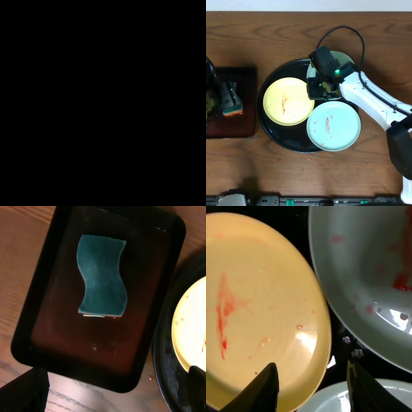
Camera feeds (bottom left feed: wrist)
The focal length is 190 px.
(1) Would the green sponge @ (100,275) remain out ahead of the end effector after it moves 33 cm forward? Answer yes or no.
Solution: no
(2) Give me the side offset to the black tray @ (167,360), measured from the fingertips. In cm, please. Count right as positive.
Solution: 8.3
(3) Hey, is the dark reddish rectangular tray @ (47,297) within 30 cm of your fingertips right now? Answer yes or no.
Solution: yes
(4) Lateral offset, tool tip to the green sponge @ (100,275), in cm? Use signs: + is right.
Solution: -2.5
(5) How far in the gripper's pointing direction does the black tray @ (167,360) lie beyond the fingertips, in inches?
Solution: 6.5
